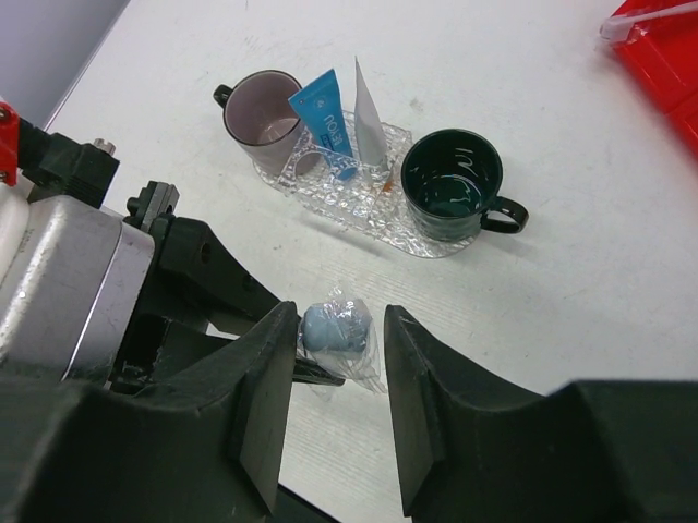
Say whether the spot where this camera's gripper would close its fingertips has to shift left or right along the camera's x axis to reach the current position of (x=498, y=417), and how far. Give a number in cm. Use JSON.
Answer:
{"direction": "right", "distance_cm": 1.8}

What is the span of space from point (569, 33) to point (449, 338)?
0.380m

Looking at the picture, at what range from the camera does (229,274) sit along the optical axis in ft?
0.572

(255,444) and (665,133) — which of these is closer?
(255,444)

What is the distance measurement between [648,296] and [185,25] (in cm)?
67.1

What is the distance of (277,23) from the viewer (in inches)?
22.80

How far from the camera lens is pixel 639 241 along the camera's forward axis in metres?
0.419

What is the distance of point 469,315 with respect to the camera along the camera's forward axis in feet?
1.421

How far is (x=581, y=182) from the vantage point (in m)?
0.445

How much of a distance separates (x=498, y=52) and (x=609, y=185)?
0.202 meters

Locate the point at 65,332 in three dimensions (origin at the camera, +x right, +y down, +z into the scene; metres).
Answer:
(-0.060, 0.016, 0.091)

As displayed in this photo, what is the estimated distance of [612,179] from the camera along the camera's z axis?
1.444ft

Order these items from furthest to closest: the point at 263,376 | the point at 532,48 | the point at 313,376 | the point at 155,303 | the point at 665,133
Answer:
the point at 532,48 > the point at 665,133 > the point at 313,376 > the point at 155,303 > the point at 263,376

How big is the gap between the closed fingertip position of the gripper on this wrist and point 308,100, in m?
0.264

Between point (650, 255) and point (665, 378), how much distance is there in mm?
116

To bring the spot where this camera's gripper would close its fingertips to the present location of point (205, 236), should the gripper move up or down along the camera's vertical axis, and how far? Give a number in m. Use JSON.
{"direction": "up", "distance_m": 0.027}

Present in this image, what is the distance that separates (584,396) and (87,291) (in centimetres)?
9.8

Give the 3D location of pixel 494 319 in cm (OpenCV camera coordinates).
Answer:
(14.7, 6.0, 42.7)

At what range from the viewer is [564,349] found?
408 millimetres

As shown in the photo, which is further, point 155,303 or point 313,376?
point 313,376

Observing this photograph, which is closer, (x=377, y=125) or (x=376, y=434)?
(x=377, y=125)

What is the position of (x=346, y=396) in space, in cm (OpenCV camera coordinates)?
(0.0, 13.8, 43.6)

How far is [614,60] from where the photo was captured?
0.473m

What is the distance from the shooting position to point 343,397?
436 mm

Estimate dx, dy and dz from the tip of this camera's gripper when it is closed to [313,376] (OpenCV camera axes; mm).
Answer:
(-14, 40, 68)

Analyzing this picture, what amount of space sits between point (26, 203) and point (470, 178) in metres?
0.414

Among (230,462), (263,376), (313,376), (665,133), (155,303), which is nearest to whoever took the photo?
(230,462)
